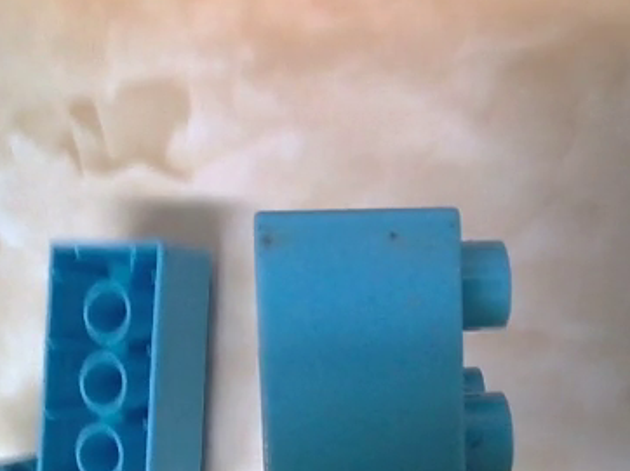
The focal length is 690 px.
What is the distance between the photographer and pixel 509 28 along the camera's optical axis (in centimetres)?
15.3

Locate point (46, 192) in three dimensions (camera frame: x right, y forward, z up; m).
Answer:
(-0.074, 0.202, 0.012)

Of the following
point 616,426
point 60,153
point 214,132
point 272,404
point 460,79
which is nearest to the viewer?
point 272,404

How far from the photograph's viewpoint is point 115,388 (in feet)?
0.524

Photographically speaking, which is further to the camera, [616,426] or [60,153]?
[60,153]

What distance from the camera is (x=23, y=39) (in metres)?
0.213

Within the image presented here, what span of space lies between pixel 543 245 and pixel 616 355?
28 millimetres

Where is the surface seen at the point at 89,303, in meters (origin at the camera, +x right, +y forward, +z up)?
(-0.051, 0.162, -0.016)

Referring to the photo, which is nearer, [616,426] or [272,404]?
[272,404]

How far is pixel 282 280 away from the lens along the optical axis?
0.214 feet

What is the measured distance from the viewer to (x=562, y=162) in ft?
0.472

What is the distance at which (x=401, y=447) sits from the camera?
0.209ft

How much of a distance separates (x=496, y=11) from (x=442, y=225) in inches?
4.20

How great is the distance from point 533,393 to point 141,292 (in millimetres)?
90

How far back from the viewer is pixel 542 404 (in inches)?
5.44

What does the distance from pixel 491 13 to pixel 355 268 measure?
111mm

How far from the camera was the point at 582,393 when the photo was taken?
0.443 feet

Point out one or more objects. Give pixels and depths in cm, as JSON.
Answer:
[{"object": "held blue brick", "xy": [359, 449], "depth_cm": 6.4}]
